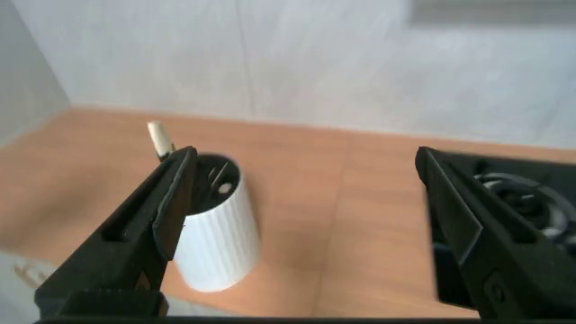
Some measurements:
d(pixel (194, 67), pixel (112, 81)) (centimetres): 37
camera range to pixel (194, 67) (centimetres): 91
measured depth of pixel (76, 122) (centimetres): 108
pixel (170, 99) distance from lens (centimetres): 102
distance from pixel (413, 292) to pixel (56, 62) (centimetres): 130
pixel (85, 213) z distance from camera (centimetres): 72
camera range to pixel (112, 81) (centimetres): 104
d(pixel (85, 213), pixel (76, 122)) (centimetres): 53
